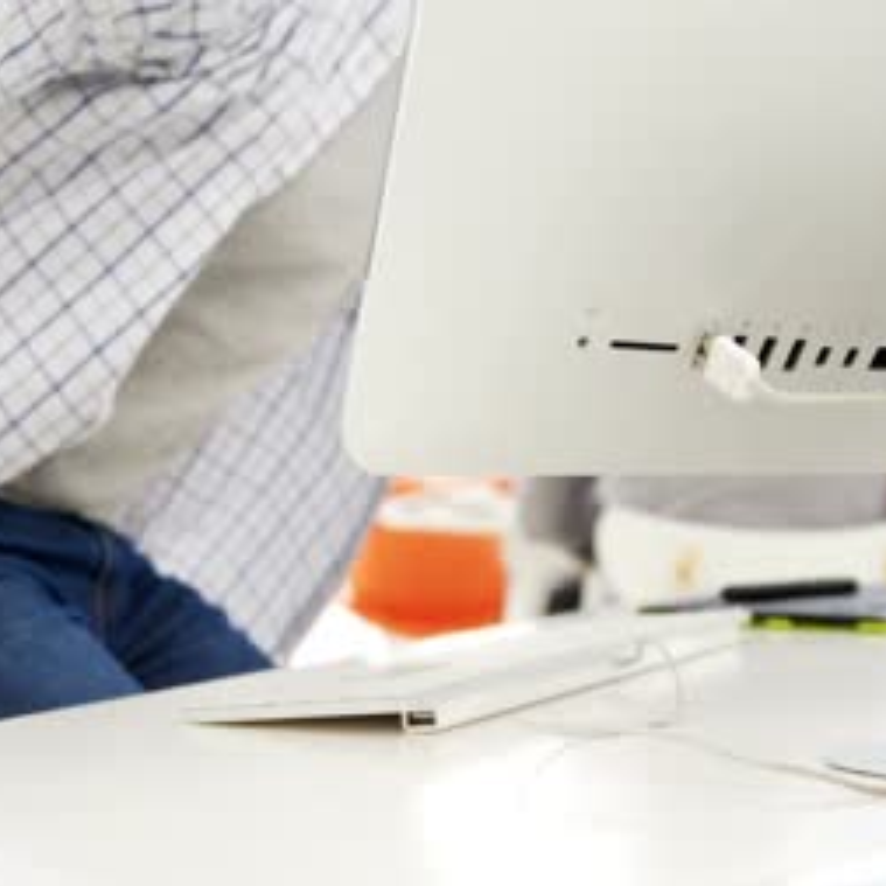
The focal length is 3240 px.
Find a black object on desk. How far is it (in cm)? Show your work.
Location: (758, 597)
Edges: (642, 611), (856, 583)
Size in pixels = √((856 - 642)² + (611 - 583)²) = 216 px
Actual size ≈ 13.0 cm
Distance from the camera = focal length × actual size / size in pixels = 3240 × 13.0 / 216 = 195.0 cm
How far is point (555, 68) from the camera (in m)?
1.379
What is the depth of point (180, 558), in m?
2.155
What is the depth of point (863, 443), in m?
1.552
